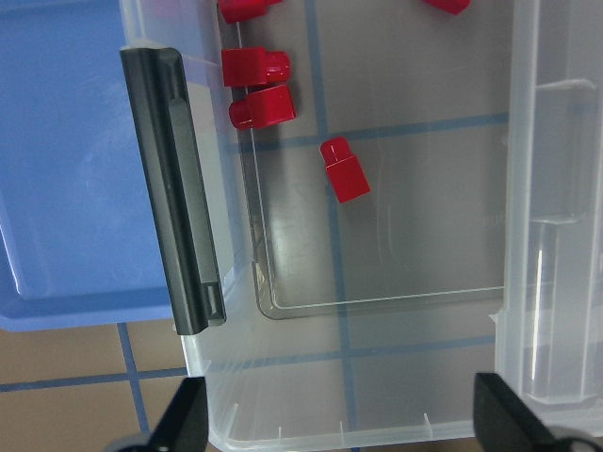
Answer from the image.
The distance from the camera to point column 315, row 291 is 46.8 cm.
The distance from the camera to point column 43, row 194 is 44.2 cm.
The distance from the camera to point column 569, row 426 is 31.1 cm.
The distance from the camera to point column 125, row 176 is 43.8 cm.
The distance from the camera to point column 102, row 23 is 40.6 cm.
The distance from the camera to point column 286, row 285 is 46.6 cm.
